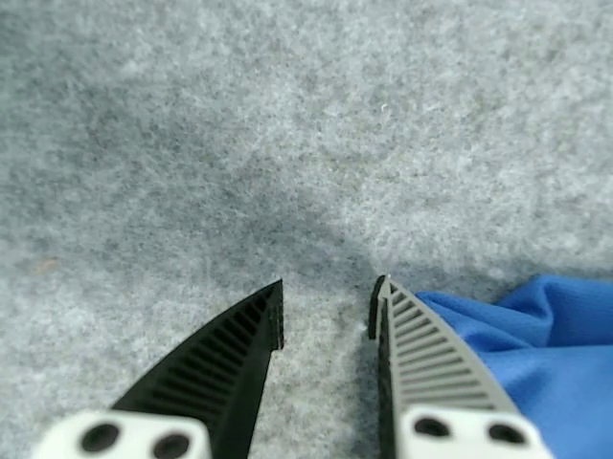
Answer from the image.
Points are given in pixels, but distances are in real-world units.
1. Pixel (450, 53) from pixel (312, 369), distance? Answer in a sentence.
A string stretched from pixel (450, 53) to pixel (312, 369) would measure 9.9cm.
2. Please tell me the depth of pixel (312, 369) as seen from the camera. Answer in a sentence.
Pixel (312, 369) lies at roughly 13.5cm from the camera.
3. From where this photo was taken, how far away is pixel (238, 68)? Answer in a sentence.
The distance between the camera and pixel (238, 68) comes out to 11.2cm.
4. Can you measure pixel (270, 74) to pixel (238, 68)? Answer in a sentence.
distance from pixel (270, 74) to pixel (238, 68) is roughly 0.8cm
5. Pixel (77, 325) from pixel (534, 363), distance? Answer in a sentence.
The straight-line distance between pixel (77, 325) and pixel (534, 363) is 13.2cm.
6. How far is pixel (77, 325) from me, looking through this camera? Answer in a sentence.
Looking through the camera, pixel (77, 325) is about 12.9cm away.
